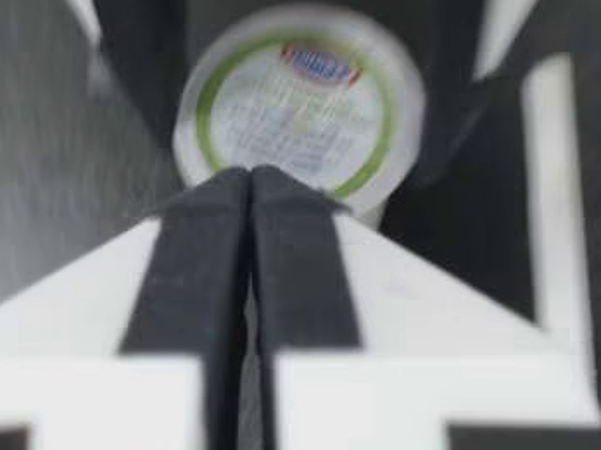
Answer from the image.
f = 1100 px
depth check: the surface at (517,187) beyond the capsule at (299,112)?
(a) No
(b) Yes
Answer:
b
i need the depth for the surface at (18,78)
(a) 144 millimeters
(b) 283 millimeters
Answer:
b
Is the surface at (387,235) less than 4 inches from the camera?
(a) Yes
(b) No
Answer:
b
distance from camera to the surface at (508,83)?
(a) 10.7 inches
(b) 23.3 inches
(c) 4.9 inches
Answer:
a
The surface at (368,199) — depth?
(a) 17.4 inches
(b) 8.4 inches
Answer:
b
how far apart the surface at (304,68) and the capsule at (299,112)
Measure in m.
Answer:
0.010 meters.
